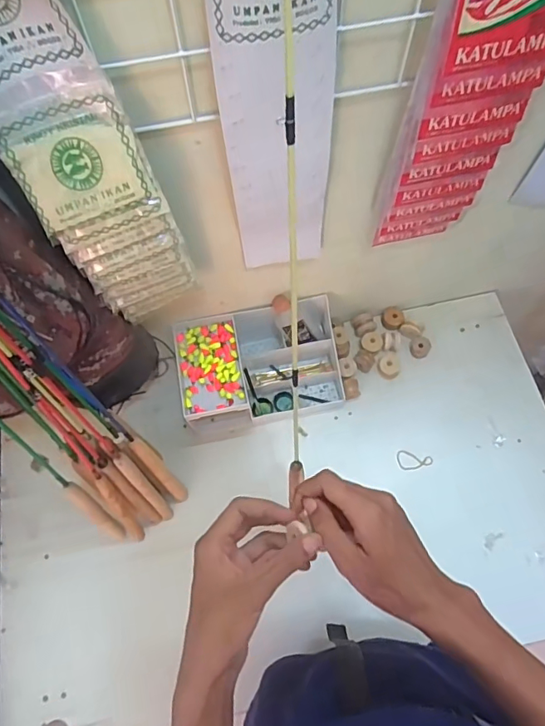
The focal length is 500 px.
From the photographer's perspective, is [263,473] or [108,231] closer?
[108,231]

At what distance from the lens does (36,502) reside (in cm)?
71.6

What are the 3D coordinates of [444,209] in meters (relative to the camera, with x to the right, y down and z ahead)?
(0.198, -0.177, 0.577)

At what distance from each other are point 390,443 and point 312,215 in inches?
14.47

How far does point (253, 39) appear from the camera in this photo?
0.34 m

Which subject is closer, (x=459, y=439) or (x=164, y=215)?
(x=164, y=215)

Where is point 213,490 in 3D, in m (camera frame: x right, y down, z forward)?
(-0.090, 0.194, 0.758)

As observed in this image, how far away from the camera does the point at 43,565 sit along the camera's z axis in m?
0.69

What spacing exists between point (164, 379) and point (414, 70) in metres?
0.54

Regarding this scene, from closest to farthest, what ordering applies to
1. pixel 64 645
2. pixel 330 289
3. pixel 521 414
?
pixel 64 645
pixel 521 414
pixel 330 289

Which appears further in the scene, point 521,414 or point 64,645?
point 521,414

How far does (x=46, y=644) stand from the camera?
65.4 centimetres

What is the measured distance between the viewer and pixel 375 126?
1.547ft

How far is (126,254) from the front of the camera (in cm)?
46.5

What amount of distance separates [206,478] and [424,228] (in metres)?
0.47

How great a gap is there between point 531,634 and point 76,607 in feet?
1.98

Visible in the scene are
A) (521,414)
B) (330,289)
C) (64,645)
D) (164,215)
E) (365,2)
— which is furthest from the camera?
(330,289)

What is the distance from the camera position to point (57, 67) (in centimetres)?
34.6

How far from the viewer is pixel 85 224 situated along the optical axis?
417mm

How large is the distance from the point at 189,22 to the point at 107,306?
0.912 ft

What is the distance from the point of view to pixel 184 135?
433 millimetres

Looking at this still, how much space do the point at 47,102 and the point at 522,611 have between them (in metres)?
0.77

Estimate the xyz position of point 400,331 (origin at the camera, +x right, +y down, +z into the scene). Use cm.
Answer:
(20.2, -4.9, 79.0)
